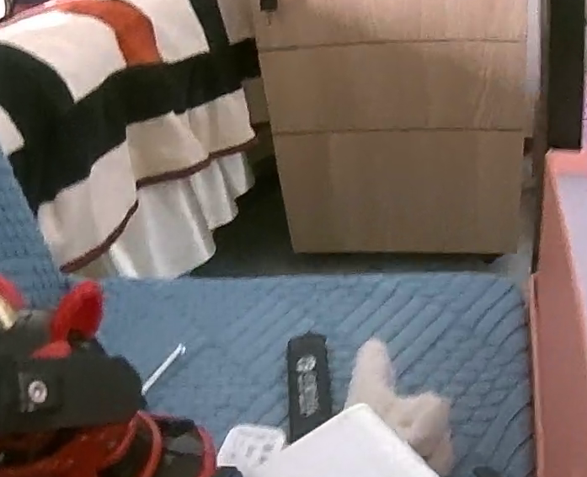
From where this photo was taken, how far away is the figurine near (65, 450)? [mm] Format: JSON
=> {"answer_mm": 163}
The wooden drawer cabinet near (393, 104) or the white plush toy near (410, 412): which one is nearer the camera? Format: JSON
=> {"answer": "white plush toy"}
What's the z-distance of the black USB stick near (309, 383) from the camera? [mm] Format: JSON
=> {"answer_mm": 359}
How far from the camera would you say the surface at (439, 243) is? [mm] Format: JSON
=> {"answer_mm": 1085}
